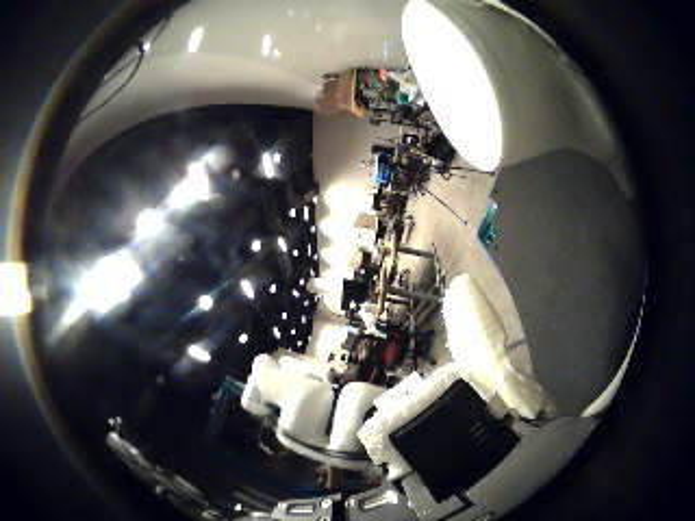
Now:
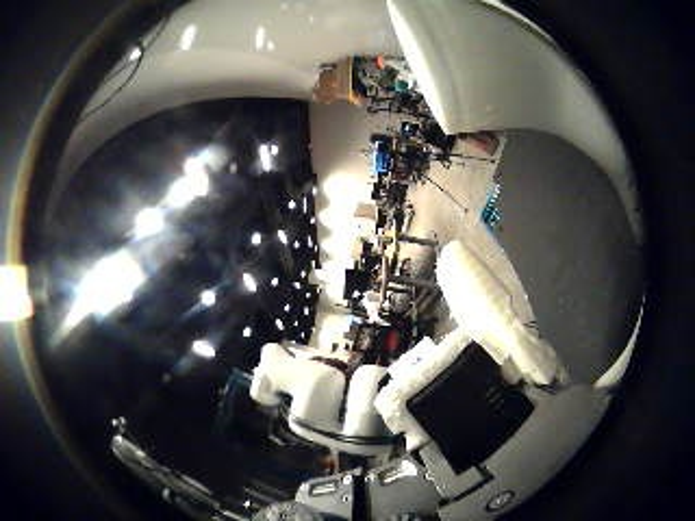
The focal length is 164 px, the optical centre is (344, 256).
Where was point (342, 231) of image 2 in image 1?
[341, 240]
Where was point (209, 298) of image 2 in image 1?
[207, 302]
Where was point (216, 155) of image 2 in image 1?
[218, 159]
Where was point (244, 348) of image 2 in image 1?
[243, 352]
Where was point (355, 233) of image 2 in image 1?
[354, 243]
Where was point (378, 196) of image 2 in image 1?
[379, 207]
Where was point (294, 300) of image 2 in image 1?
[292, 308]
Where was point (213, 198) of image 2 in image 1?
[214, 201]
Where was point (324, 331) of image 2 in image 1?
[321, 339]
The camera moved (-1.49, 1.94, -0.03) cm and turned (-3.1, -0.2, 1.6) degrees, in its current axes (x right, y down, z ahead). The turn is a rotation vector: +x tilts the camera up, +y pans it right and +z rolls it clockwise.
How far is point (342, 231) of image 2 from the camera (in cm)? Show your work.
Same point in image 1: (341, 240)
Lens distortion: small
With the camera's turn undone = (341, 240) rotated by (3.1, 0.2, -1.6) degrees = (341, 231)
Disparity in x = 341 - 342 = -1 px, too small to triangulate
Depth by eye ~ 671.2 cm
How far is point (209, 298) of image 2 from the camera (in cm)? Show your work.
Same point in image 1: (207, 302)
Lens distortion: too large to triangulate
Depth by eye ~ 264.4 cm
